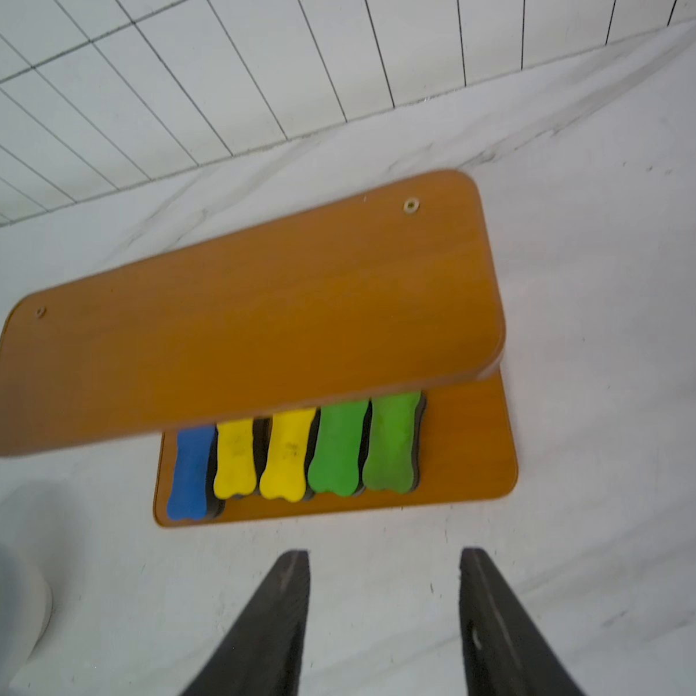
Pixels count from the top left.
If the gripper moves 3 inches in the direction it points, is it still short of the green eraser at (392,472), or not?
Yes.
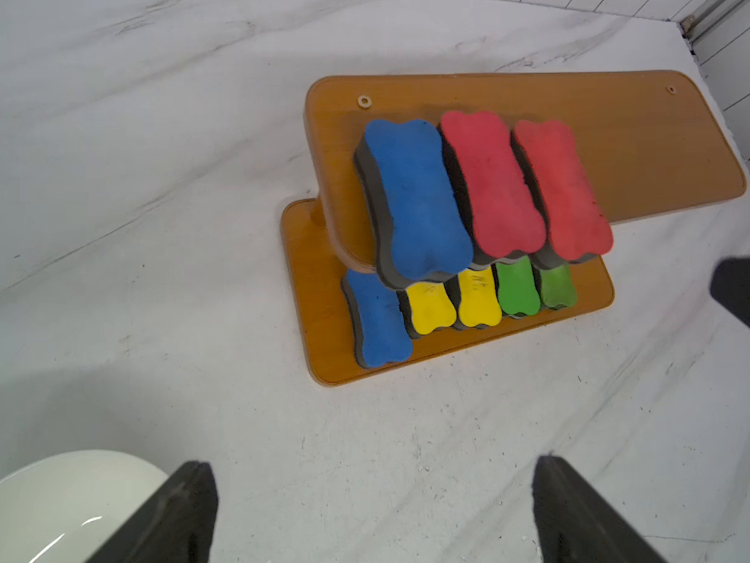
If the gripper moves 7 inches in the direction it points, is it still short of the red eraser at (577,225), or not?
No.
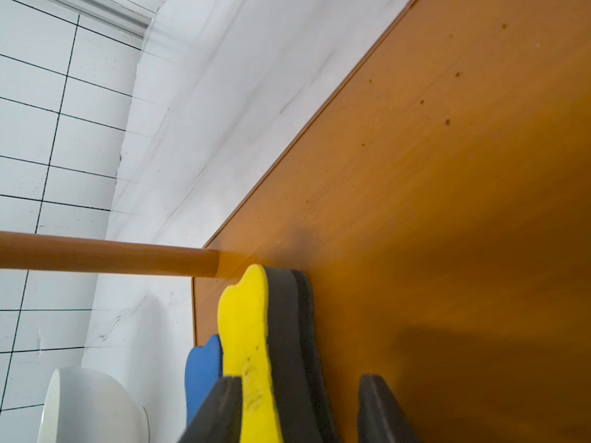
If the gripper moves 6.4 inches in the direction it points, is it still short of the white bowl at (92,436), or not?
No.
